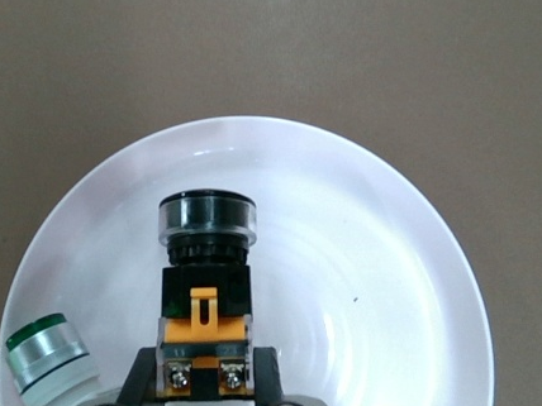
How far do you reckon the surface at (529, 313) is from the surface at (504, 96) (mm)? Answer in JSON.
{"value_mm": 98}

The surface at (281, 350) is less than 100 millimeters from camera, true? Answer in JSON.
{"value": false}

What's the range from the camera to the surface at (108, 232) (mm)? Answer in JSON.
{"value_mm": 204}

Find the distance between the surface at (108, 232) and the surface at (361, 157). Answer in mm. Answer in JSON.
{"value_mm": 111}

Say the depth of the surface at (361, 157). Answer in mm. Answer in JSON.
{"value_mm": 206}

